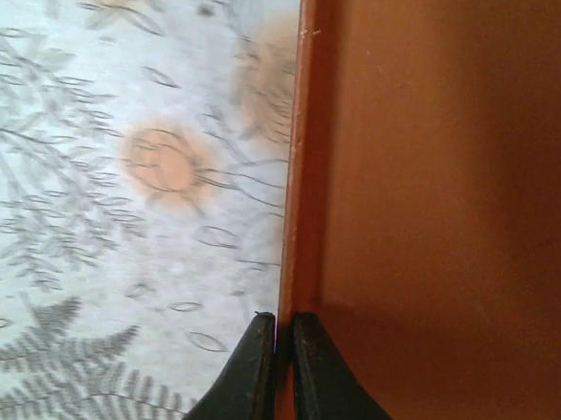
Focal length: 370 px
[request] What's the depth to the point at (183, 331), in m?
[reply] 0.112 meters.
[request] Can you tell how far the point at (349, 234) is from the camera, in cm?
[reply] 9.8 centimeters.
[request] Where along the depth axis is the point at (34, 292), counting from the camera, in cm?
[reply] 10.9 centimeters.
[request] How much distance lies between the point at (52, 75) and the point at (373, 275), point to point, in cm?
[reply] 9.7 centimeters.
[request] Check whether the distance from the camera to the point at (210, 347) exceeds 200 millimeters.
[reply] No.
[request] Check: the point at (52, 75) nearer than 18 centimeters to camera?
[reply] Yes.
